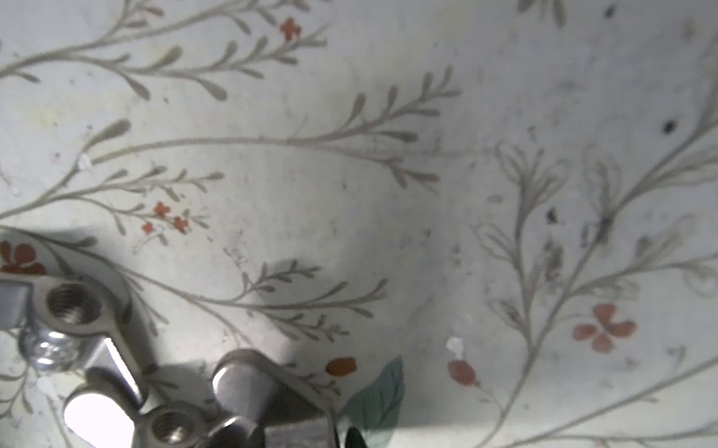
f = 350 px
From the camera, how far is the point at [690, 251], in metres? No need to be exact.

Around 0.09 m

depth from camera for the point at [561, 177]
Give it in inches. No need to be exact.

Around 3 in

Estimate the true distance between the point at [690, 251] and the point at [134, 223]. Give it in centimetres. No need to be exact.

Around 13 cm

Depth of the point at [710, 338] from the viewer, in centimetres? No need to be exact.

Around 9 cm

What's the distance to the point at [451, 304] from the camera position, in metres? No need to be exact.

Around 0.09 m

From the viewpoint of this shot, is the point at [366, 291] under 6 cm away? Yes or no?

No

